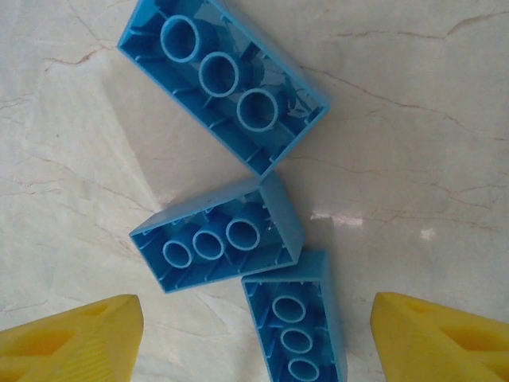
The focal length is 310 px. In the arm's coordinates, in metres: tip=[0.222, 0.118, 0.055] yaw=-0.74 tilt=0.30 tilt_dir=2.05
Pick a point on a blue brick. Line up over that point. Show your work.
Blue brick: pixel (241, 230)
Spot straight below the gripper: (273, 266)
Error right in the image ≈ -0.014 m
Error up in the image ≈ 0.010 m
Image right, in the arm's axes = (cos(yaw), sin(yaw)) = (cos(-0.74), sin(-0.74)) = (0.738, -0.674)
Image up, in the arm's axes = (-sin(yaw), cos(yaw)) = (0.674, 0.738)
Move = error right × image right + error up × image up = -0.014 × (0.738, -0.674) + 0.010 × (0.674, 0.738) = (-0.004, 0.017) m
Target = tip + move = (0.222, 0.118) + (-0.004, 0.017) = (0.218, 0.135) m
Distance to move = √((-0.004)² + 0.017²) = 0.017 m
Lined up already (within 0.02 m)? 0.017 < 0.02, so yes
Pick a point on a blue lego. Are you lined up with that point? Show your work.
Blue lego: pixel (227, 72)
Spot straight below the gripper: (273, 266)
Error right in the image ≈ -0.020 m
Error up in the image ≈ 0.067 m
Image right, in the arm's axes = (cos(yaw), sin(yaw)) = (cos(-0.74), sin(-0.74)) = (0.738, -0.674)
Image up, in the arm's axes = (-sin(yaw), cos(yaw)) = (0.674, 0.738)
Move = error right × image right + error up × image up = -0.020 × (0.738, -0.674) + 0.067 × (0.674, 0.738) = (0.030, 0.063) m
Target = tip + move = (0.222, 0.118) + (0.030, 0.063) = (0.252, 0.181) m
Distance to move = √(0.030² + 0.063²) = 0.070 m
Lined up (within 0.02 m)? 0.070 ≥ 0.02, so no
